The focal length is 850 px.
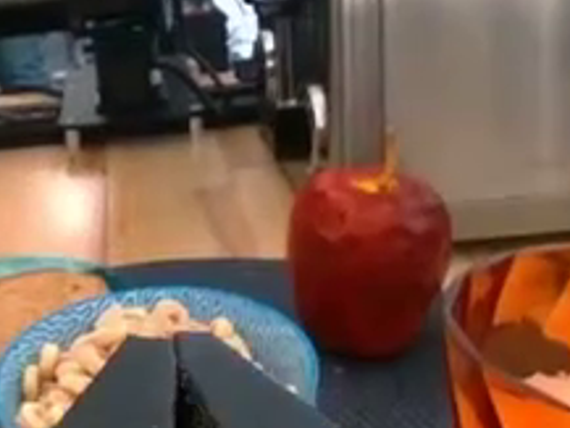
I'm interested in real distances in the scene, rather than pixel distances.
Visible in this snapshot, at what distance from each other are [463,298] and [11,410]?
15.8 cm

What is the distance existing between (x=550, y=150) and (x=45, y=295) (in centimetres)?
28.7

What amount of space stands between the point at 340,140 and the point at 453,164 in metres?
0.06

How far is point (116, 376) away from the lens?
8.8 centimetres

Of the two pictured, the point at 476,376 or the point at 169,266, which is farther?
the point at 169,266

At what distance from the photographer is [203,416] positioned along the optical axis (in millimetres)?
85

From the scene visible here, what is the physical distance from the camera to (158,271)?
50.5 centimetres

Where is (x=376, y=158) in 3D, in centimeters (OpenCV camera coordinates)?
(4.7, -3.0, 49.1)

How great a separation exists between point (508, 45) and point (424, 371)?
182 mm

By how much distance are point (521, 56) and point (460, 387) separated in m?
0.29

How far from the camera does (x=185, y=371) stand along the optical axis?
9.1 cm

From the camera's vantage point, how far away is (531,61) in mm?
487

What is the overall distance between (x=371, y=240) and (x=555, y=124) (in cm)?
16.5

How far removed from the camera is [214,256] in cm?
52.7

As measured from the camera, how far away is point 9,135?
2.362 feet

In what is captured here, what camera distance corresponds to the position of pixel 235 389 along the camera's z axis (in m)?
0.09

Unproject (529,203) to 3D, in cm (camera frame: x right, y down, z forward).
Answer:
(13.2, -0.6, 51.5)

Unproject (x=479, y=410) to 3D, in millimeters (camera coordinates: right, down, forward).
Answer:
(47, 49, 229)

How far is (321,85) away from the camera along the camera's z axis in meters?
0.51
